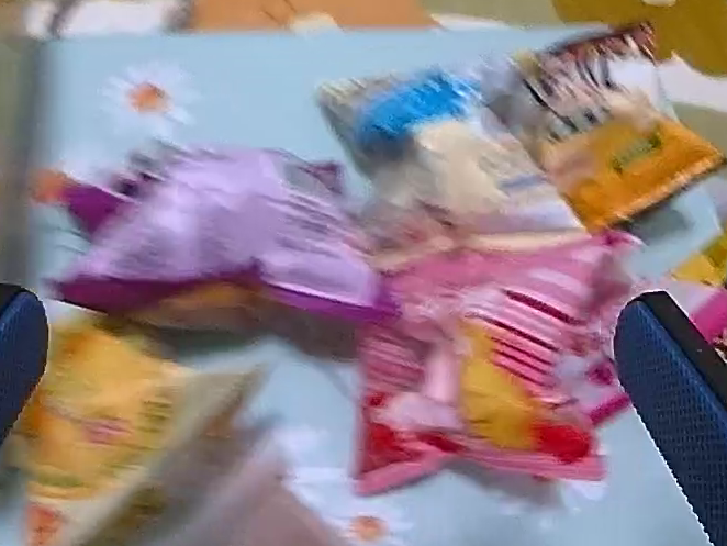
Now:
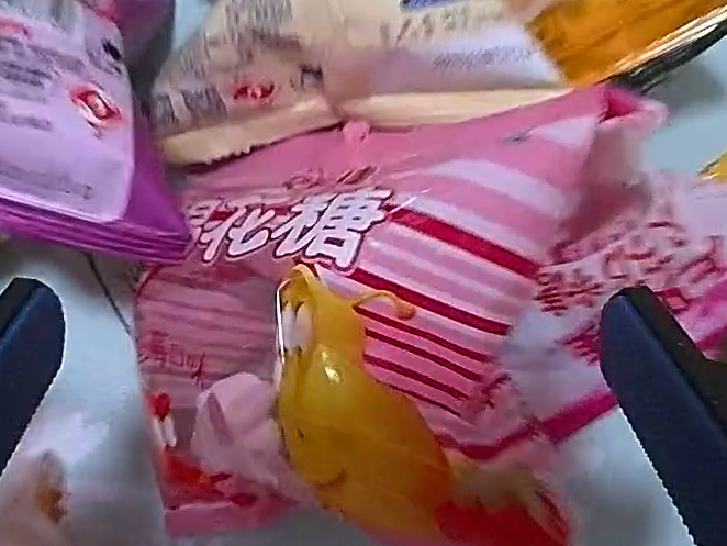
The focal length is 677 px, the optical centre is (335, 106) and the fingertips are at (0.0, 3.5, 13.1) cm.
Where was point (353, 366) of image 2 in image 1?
[493, 365]
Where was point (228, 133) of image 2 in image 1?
[406, 256]
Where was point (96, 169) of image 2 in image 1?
[354, 276]
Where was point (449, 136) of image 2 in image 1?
[525, 257]
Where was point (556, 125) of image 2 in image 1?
[581, 251]
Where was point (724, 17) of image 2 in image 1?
[681, 183]
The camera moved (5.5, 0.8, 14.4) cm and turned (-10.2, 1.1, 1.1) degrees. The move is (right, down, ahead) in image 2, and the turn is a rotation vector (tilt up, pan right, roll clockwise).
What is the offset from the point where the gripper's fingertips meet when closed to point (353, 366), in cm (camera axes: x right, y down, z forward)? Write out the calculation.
In image 1: (493, 365)
Lens distortion: too large to triangulate
Depth by eye ≈ 11.0 cm
Right of the camera ≈ 0.3 cm
Down from the camera ≈ 4.5 cm
Offset = (right, down, depth) − fingertips = (0.3, 4.5, 11.0) − (0.0, 3.5, 13.1) = (0.3, 1.0, -2.1) cm
Between the fingers? yes
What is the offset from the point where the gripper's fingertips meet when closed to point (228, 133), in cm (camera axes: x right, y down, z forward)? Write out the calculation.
In image 1: (406, 256)
Lens distortion: small
With the camera's turn undone = (406, 256) rotated by (10.2, -1.1, -1.1) degrees = (393, 132)
Parallax in x = 393 − 228 = 165 px
Pixels from centre = 393 − 335 = 58 px
Depth = (focal length × move right − pixels from centre × move ahead) ÷ parallax = (677 × 5.5 − 58 × 14.4) ÷ 165 = (3723.5 − 835.2) ÷ 165 = 2888.3 ÷ 165 = 17.5 cm
Right of the camera = (x − centre x) × depth ÷ focal length = (228 − 335) × 17.5 ÷ 677 = -2.8 cm
Down from the camera = (y − centre y) × depth ÷ focal length = (133 − 106) × 17.5 ÷ 677 = 0.7 cm
Offset = (right, down, depth) − fingertips = (-2.8, 0.7, 17.5) − (0.0, 3.5, 13.1) = (-2.8, -2.8, 4.4) cm
Between the fingers? no
